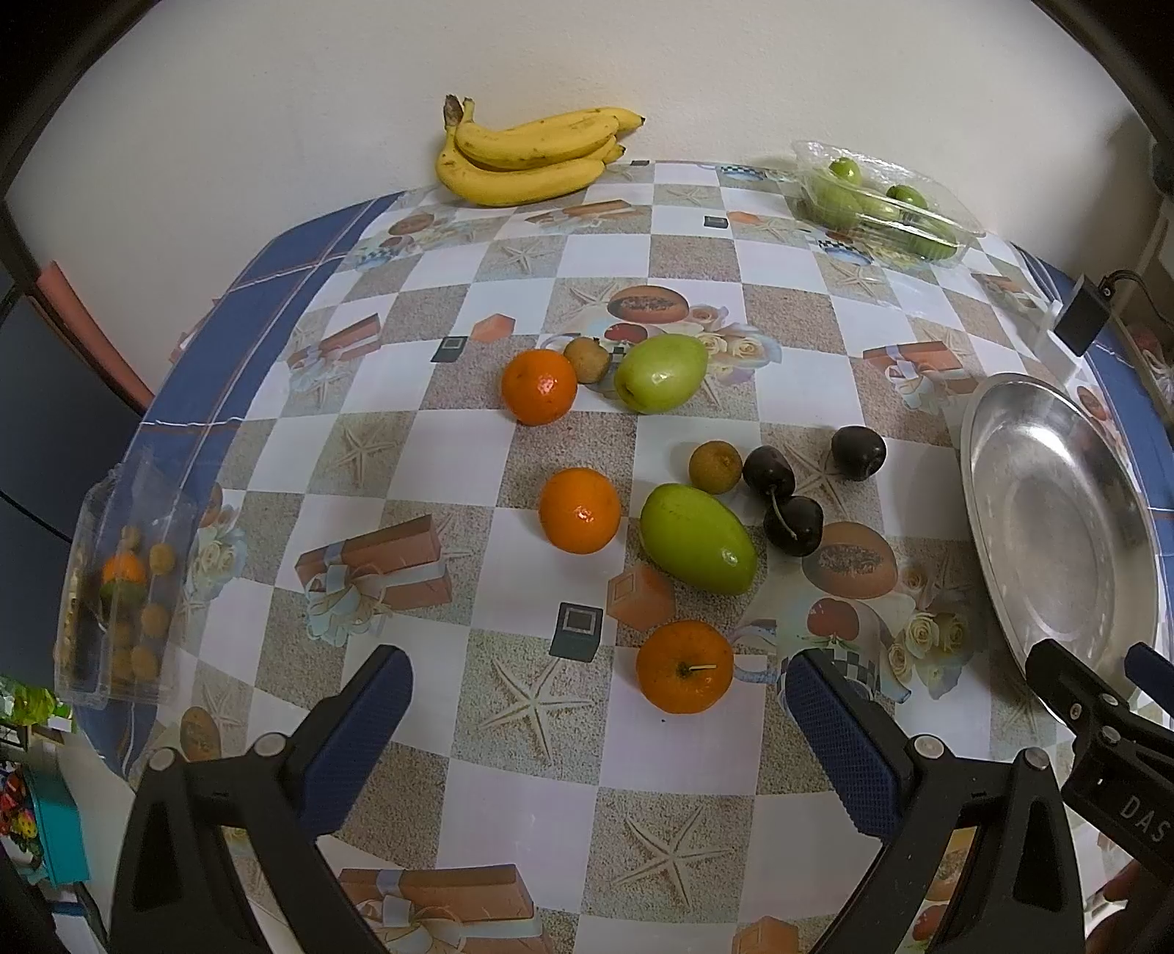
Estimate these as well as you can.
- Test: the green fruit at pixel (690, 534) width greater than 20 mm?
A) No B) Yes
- B
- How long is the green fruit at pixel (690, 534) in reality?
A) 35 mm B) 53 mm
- B
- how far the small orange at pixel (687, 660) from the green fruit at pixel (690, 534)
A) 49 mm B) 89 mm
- A
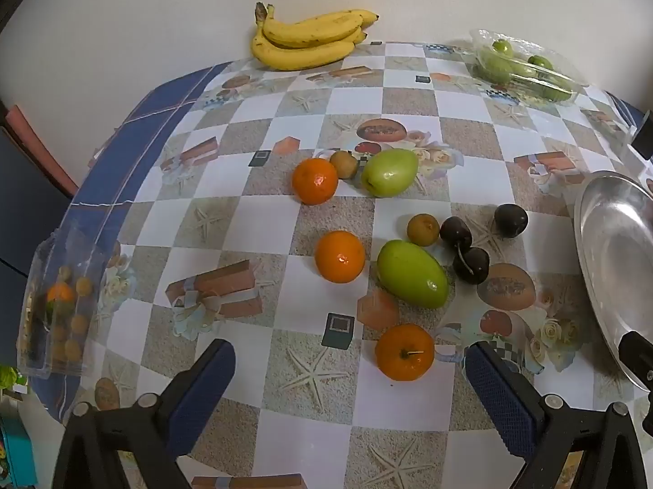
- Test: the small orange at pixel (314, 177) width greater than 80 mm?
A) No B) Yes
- A
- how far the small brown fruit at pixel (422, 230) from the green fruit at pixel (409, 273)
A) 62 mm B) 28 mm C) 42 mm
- C
